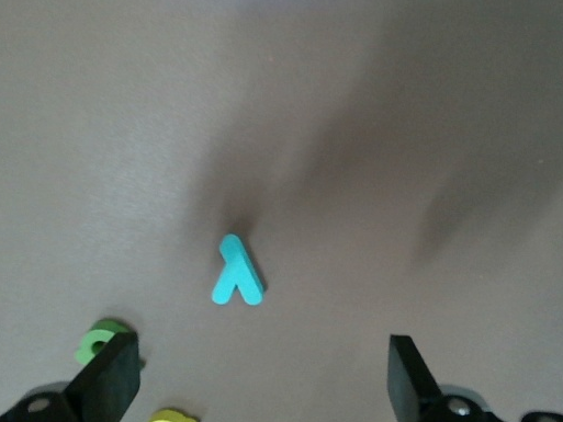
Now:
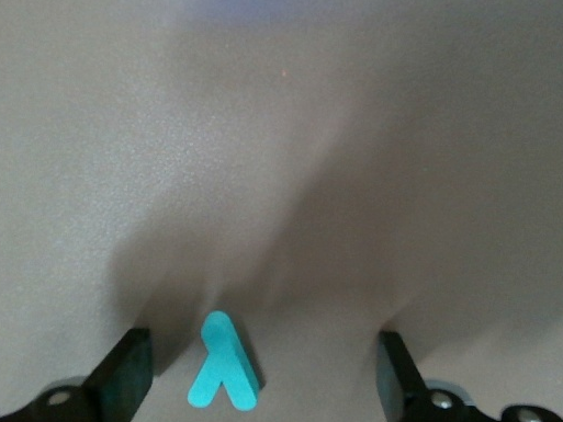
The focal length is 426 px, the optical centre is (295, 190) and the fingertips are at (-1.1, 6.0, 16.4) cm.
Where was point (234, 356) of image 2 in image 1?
[244, 266]
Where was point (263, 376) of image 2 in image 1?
[266, 282]
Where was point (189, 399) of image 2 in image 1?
[212, 298]
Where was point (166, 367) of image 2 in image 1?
[194, 274]
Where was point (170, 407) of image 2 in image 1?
[199, 304]
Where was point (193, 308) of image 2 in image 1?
[213, 231]
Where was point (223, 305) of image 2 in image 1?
[235, 229]
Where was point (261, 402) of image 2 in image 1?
[266, 300]
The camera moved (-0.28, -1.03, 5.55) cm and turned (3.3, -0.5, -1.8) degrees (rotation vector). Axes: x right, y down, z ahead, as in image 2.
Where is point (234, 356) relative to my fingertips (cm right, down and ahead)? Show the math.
Match in image 1: (244, 266)
Lens distortion: small
Corrected for the turn = (244, 266) rotated by (-3.3, 0.5, 1.8) degrees = (244, 290)
Shift in y = 290 - 356 = -66 px
Pixels from centre = 290 - 190 = 100 px
Depth = (focal length * move down - pixels from centre * move ahead) / shift = (426 * (-1.03) - 100 * 5.55) / (-66) = (-438.78 - 555) / (-66) = -993.78 / (-66) = 15.1 cm
Right of the camera = (x - centre x) * depth / focal length = (234 - 295) * 15.1 / 426 = -2.2 cm
Down from the camera = (y - centre y) * depth / focal length = (356 - 190) * 15.1 / 426 = 5.9 cm
From the fingertips = (right, down, depth) - fingertips = (-2.2, 5.9, 15.1) - (-1.1, 6.0, 16.4) = (-1.1, -0.1, -1.3) cm
Would closing now pinch that exact spot? yes
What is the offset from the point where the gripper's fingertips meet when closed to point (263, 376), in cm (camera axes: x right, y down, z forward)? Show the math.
Match in image 1: (266, 282)
Lens distortion: small
Corrected for the turn = (266, 282) rotated by (-3.3, 0.5, 1.8) degrees = (266, 307)
Shift in y = 307 - 376 = -69 px
Pixels from centre = 307 - 190 = 117 px
Depth = (focal length * move down - pixels from centre * move ahead) / shift = (426 * (-1.03) - 117 * 5.55) / (-69) = (-438.78 - 649.35) / (-69) = -1088.13 / (-69) = 15.8 cm
Right of the camera = (x - centre x) * depth / focal length = (263 - 295) * 15.8 / 426 = -1.2 cm
Down from the camera = (y - centre y) * depth / focal length = (376 - 190) * 15.8 / 426 = 6.9 cm
From the fingertips = (right, down, depth) - fingertips = (-1.2, 6.9, 15.8) - (-1.1, 6.0, 16.4) = (-0.1, 0.9, -0.6) cm
Would closing now pinch that exact spot? yes
